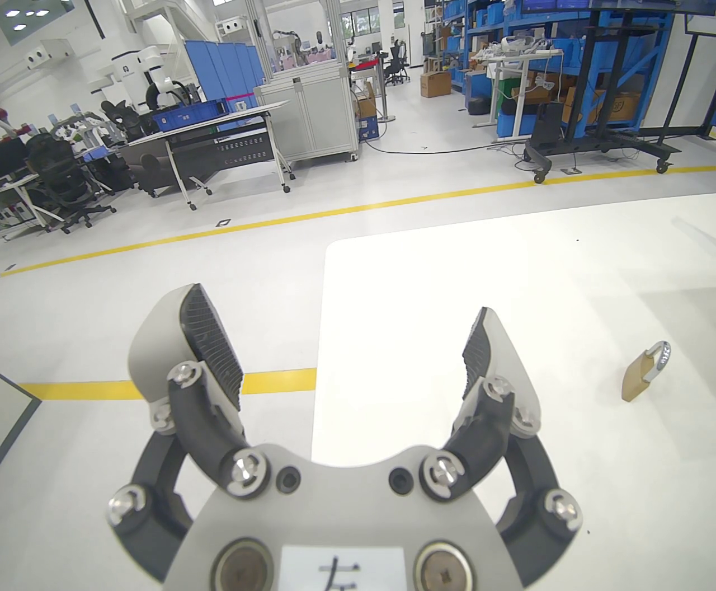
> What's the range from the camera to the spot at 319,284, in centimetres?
Approx. 158.6 cm.
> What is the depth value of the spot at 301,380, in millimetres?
Approx. 1160 mm.
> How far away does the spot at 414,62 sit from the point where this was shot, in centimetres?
Approx. 661.1 cm.
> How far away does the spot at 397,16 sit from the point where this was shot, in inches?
Approx. 234.9 in.
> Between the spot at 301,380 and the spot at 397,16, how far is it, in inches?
Approx. 340.6 in.
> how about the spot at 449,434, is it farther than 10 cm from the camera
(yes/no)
Yes.
